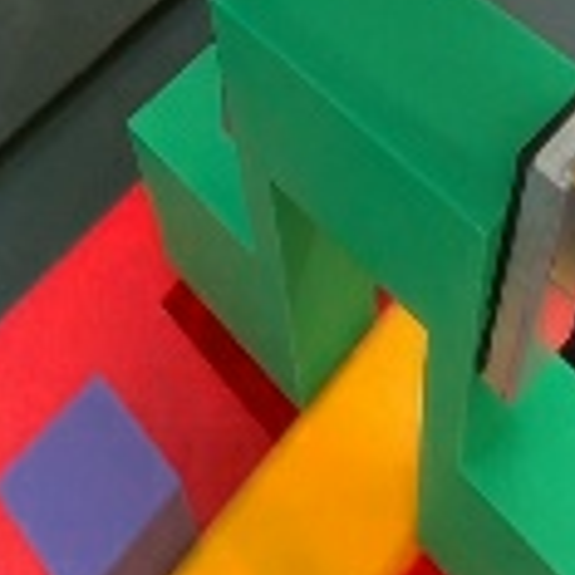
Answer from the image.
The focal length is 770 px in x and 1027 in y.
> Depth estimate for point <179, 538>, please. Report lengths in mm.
183 mm
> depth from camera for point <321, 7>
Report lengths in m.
0.139 m
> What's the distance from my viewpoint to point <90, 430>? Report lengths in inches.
6.8 in
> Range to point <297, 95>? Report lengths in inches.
5.4 in
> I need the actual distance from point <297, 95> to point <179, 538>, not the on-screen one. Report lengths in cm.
8.9 cm
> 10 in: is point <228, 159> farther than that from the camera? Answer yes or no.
No
